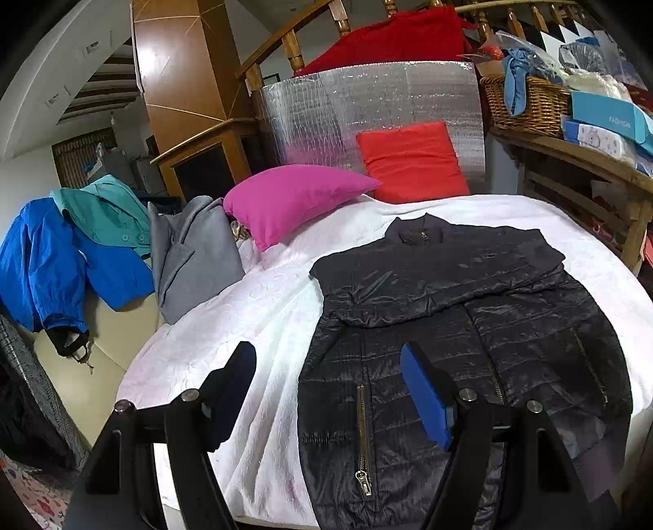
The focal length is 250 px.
How far is the surface at (380,362) from where the picture was taken? Round it. Reply in plain English. It's about 12 inches away.
How far is the surface at (259,460) from where the picture was taken? Round it. Reply in plain English. It's about 10 inches away.
How far is the surface at (396,185) from where the picture was taken? Round it. Reply in plain English. It's about 34 inches away.
How far is the surface at (254,129) from where the picture was taken? Round it. Reply in plain English. It's about 37 inches away.
How far is the surface at (301,462) from where the picture was taken? Round it. Reply in plain English. It's about 9 inches away.
How far is the surface at (469,400) from where the picture was taken? Round it. Reply in plain English. It's about 3 inches away.
Depth estimate for the surface at (287,101), please. Round it. Reply in plain English. It's 35 inches away.
Find the real distance, not the image one, between the surface at (396,185) and the surface at (254,129). Round it. Reply in plain English. That's roughly 27 inches.
